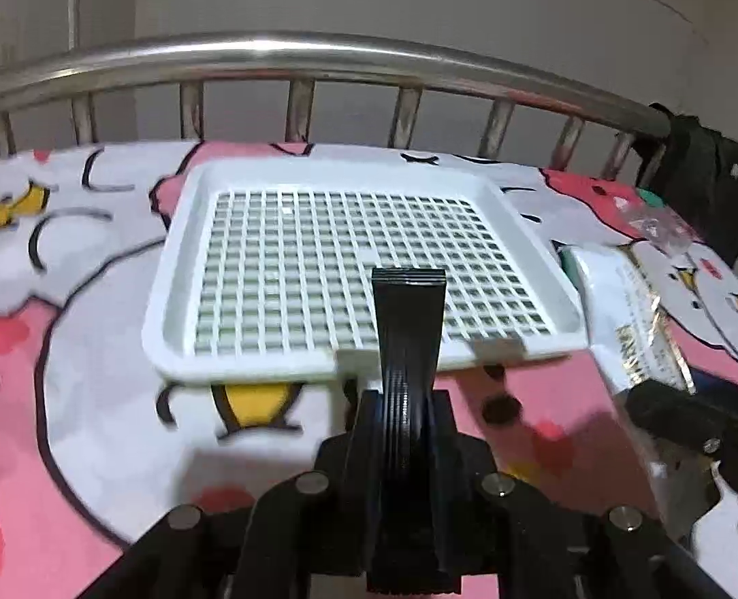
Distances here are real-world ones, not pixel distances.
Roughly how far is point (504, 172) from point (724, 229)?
672mm

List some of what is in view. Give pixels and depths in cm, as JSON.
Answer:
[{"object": "steel headrail", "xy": [300, 54], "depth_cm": 41.4}, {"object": "white slotted tray", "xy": [246, 302], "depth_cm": 28.8}]

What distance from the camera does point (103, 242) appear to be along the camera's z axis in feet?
1.030

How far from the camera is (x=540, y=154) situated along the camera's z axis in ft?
5.756

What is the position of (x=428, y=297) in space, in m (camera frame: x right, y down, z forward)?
(0.019, -0.001, 0.136)

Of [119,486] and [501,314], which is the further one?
[501,314]

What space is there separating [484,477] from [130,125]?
1679 millimetres

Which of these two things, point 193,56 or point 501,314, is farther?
point 193,56

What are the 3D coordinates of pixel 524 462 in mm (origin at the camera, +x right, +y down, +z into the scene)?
(97, 105, 239)

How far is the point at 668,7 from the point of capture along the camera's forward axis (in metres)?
1.255

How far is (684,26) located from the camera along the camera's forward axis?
1324 millimetres

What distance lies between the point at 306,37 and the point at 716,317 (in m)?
0.606

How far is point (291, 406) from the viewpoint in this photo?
0.813ft

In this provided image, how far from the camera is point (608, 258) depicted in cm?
15.0

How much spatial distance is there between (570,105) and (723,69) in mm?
2004

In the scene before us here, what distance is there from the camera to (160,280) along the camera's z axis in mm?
258

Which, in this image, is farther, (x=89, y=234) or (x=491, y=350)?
(x=89, y=234)

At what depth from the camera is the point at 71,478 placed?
178mm
